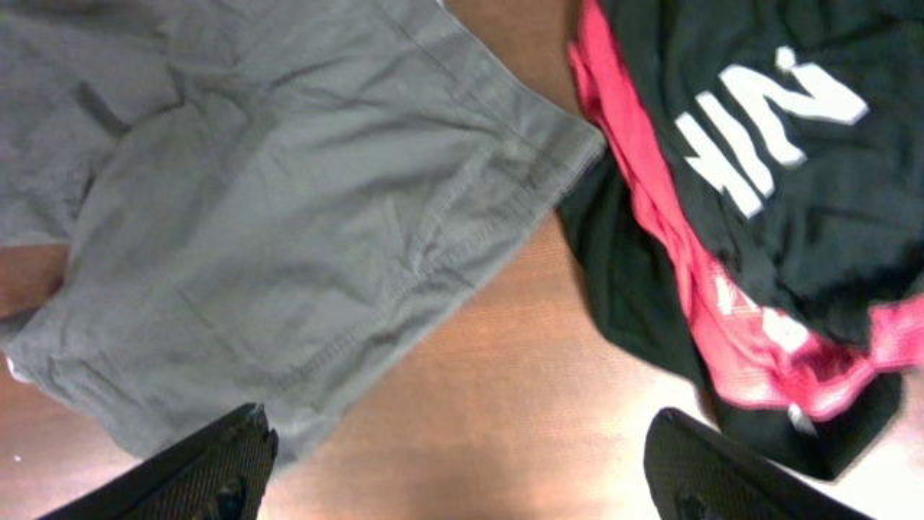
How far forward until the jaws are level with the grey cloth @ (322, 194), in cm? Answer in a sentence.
Counting only the direction the gripper points, the grey cloth @ (322, 194) is ahead of the jaw tips by 32.6 cm.
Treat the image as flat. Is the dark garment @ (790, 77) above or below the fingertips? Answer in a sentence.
In the image, the dark garment @ (790, 77) is above the fingertips.
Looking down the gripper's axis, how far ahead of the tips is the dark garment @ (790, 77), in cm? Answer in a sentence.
Along the tool axis, the dark garment @ (790, 77) sits beyond the tool tip by 28.6 cm.
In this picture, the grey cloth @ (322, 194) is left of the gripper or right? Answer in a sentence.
Relative to my fingers, the grey cloth @ (322, 194) is on my left.
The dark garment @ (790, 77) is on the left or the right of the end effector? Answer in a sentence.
Compared with the jaws, the dark garment @ (790, 77) is off to the right.
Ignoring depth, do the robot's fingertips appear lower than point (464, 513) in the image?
No.
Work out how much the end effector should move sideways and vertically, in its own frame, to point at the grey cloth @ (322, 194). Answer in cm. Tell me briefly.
You'd move 12.1 cm to the left and 4.8 cm down.
